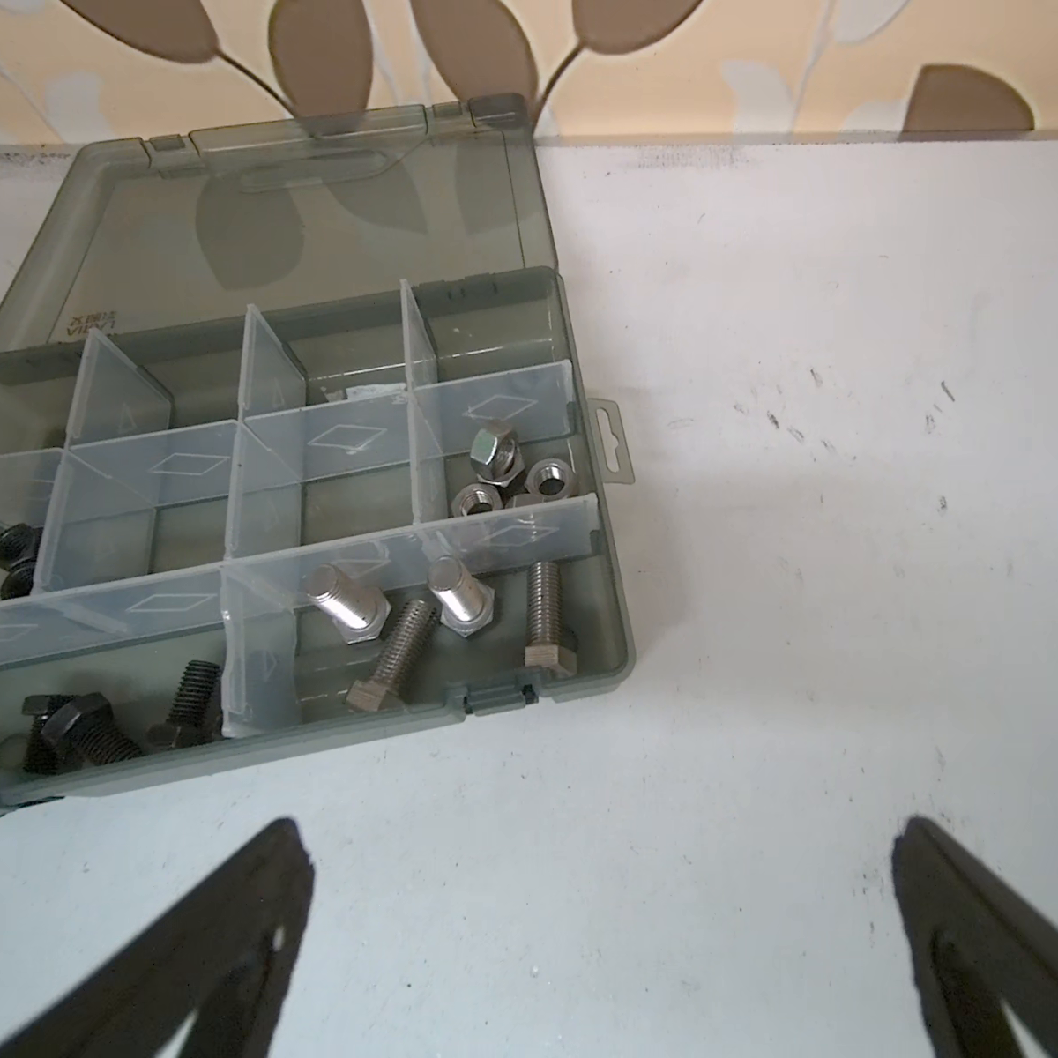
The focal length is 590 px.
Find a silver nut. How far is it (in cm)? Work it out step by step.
Location: (495, 453)
Opposite edges: (485, 424), (505, 486)
Size in pixels = sqrt((505 - 485)**2 + (486 - 424)**2) = 65 px
Real size ~ 3.1 cm
Depth = focal length * real size / size in pixels = 590 * 3.1 / 65 = 28.1 cm
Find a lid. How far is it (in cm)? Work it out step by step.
Location: (278, 214)
Opposite edges: (30, 250), (537, 174)
Size in pixels = sqrt((537 - 30)**2 + (250 - 174)**2) = 513 px
Real size ~ 32.9 cm
Depth = focal length * real size / size in pixels = 590 * 32.9 / 513 = 37.8 cm
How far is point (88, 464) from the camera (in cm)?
25.9
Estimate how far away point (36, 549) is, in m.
0.280
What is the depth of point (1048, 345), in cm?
34.0
